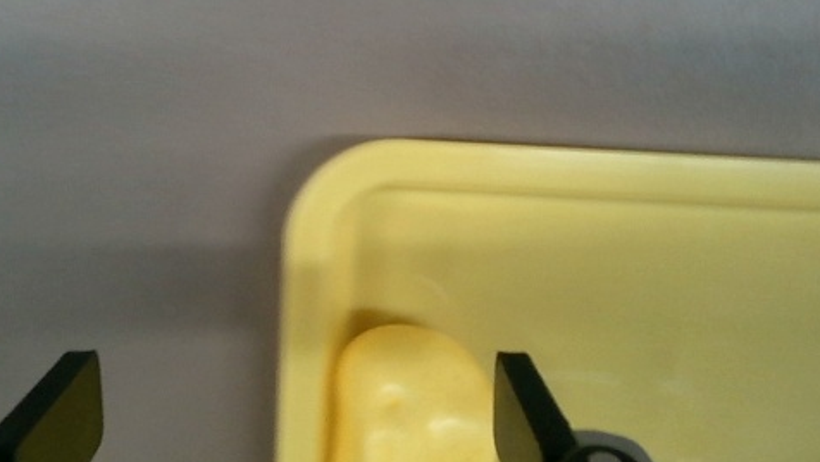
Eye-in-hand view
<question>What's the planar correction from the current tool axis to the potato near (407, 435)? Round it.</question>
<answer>right 3 cm; down 4 cm</answer>
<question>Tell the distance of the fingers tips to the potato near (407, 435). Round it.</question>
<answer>7 cm</answer>
